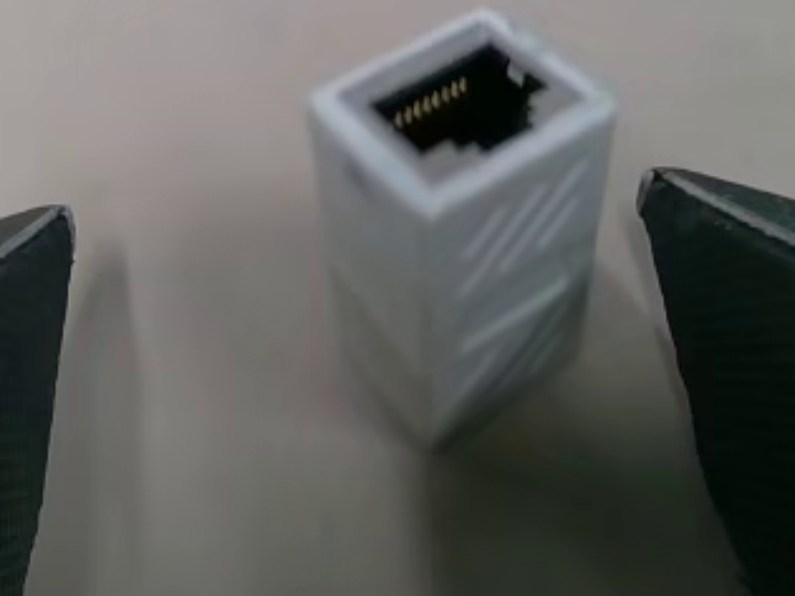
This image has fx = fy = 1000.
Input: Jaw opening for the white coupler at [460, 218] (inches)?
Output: Around 1.0 inches, I'd say.
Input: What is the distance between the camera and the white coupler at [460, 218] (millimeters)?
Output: The depth is 77 millimeters.
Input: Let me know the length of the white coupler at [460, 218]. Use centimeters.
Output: Roughly 3.6 centimeters.
